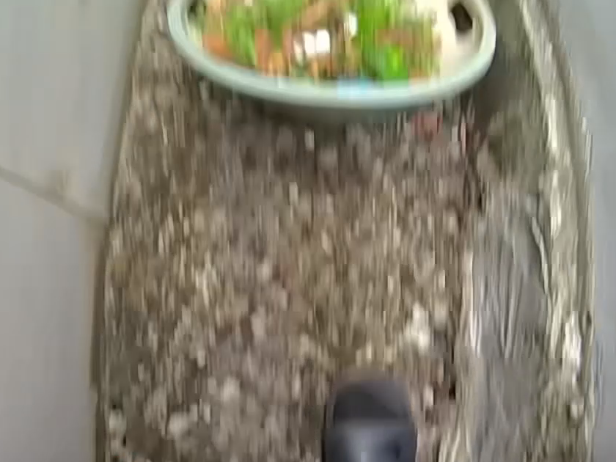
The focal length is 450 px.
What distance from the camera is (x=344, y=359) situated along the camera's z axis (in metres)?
0.566

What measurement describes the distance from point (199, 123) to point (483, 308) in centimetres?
44.2

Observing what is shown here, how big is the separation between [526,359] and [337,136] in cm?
37.1

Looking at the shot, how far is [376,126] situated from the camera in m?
0.616

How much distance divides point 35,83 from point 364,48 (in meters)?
0.360

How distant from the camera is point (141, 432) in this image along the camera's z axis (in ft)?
1.694

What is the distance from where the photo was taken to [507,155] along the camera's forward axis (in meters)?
0.506

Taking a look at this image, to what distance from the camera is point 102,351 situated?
1.706 ft

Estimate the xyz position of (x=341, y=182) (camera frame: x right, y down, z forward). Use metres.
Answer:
(0.045, -0.064, 0.601)

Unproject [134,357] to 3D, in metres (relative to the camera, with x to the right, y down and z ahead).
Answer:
(-0.218, 0.163, 0.529)

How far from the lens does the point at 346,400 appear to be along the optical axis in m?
0.531

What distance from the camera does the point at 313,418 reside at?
0.555 metres

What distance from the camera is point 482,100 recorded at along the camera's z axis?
56.7 cm

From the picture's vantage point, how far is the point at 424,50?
55.9 cm

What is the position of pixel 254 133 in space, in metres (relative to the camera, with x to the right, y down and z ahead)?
(-0.071, -0.133, 0.602)

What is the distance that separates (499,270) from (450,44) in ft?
0.984

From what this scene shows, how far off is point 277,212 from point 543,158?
1.117 ft

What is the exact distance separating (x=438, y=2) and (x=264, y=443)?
66.8cm
